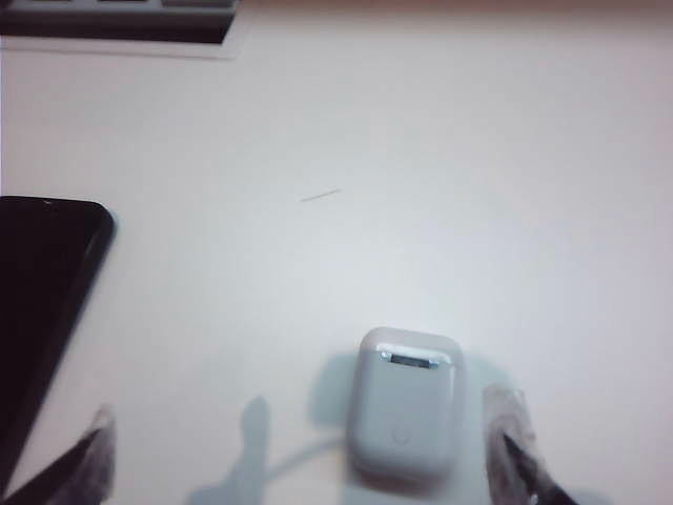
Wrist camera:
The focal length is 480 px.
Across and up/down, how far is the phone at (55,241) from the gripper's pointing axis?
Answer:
142 millimetres left, 44 millimetres down.
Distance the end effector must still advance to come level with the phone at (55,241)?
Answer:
About 149 millimetres.
